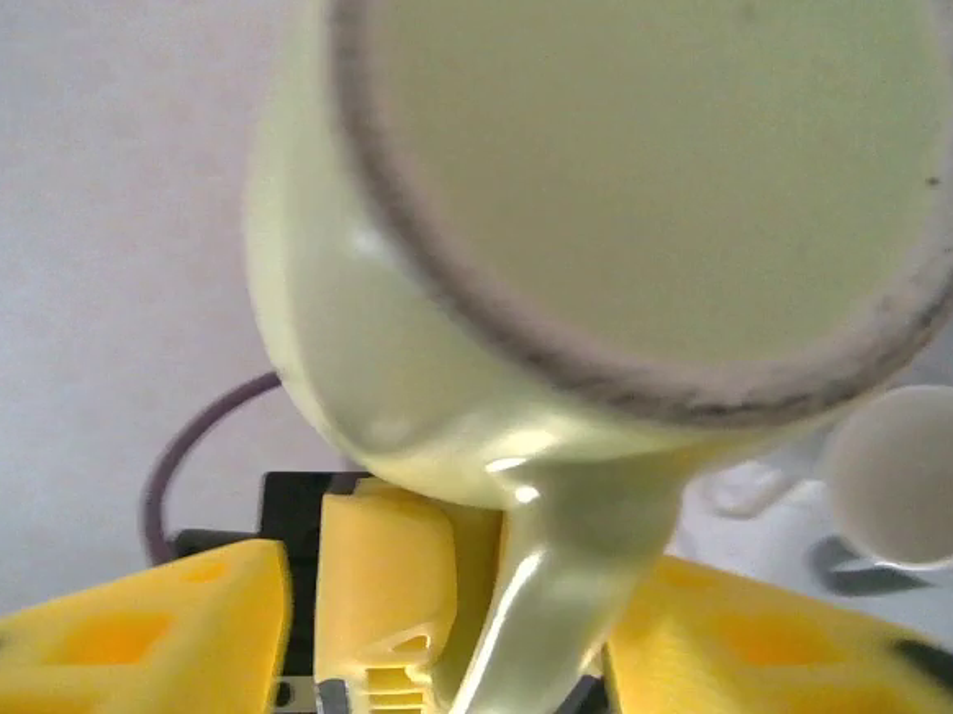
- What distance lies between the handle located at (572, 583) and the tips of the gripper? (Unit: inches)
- 1.3 in
